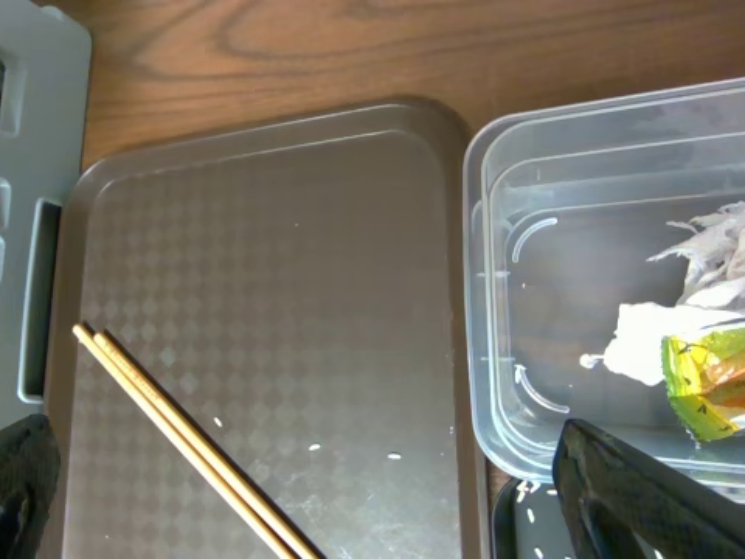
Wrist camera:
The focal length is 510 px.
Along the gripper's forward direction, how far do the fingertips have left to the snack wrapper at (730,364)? 10.6 cm.
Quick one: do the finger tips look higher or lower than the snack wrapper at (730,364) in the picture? Lower.
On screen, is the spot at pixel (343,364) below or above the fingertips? Above.
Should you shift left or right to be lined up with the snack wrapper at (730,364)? Right.
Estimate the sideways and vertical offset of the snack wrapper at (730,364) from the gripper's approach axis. Right by 18.1 cm and down by 5.0 cm.
